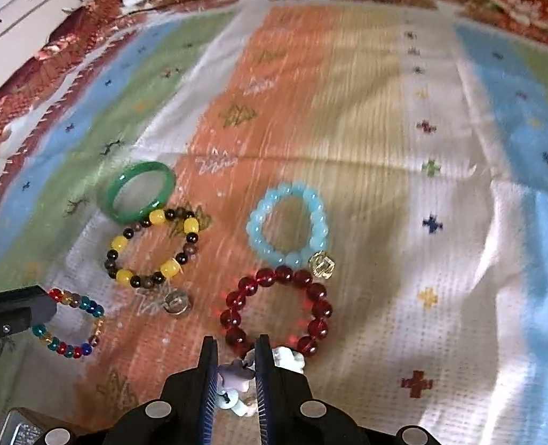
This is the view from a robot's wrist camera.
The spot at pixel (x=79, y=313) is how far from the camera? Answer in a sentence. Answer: The spot at pixel (x=79, y=313) sits about 8.9 inches away.
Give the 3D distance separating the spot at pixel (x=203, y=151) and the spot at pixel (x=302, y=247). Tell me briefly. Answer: Around 5.8 inches.
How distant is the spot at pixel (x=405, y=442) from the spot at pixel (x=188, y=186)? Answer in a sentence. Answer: I get 10.5 inches.
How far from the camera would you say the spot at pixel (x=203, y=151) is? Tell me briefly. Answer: Close to 12.3 inches.
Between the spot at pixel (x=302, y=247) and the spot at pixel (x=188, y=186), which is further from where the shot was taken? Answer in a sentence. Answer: I'd go with the spot at pixel (x=188, y=186).
